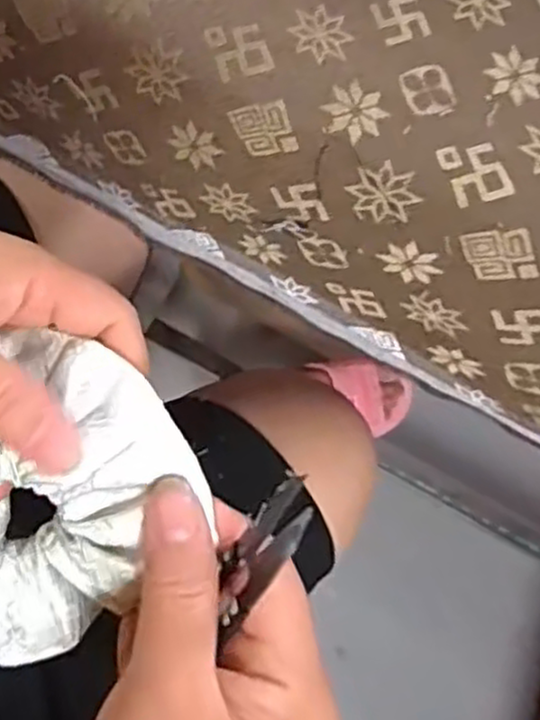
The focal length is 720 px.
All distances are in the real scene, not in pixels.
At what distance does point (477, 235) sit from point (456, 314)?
0.145ft

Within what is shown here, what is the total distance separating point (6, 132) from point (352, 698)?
89.3cm

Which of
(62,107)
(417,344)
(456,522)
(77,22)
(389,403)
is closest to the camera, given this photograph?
(77,22)

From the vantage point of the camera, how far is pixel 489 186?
262 mm

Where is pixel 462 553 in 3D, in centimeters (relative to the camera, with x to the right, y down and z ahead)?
(21.9, 21.7, 102.3)

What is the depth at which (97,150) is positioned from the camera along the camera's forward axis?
0.985 ft

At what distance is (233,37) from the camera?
0.248m

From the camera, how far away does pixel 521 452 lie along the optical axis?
1.135 m

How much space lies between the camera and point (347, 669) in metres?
1.024

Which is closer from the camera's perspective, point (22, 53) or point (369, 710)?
point (22, 53)

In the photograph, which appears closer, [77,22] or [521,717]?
[77,22]

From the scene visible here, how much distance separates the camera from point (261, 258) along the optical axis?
330mm

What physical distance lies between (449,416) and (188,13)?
0.954m

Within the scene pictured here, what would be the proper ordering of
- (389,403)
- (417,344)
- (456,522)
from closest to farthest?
1. (417,344)
2. (389,403)
3. (456,522)

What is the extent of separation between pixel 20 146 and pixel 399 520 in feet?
2.635

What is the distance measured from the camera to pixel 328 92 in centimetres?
25.3

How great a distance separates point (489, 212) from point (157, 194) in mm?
136

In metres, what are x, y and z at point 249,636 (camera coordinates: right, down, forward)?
(-0.009, 0.072, 0.223)

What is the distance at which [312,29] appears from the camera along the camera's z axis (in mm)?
257

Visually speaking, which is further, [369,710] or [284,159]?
[369,710]

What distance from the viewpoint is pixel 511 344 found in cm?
30.7

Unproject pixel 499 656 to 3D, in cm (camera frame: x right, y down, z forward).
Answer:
(25.1, 32.6, 102.2)

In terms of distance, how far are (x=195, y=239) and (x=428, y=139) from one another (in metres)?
0.120
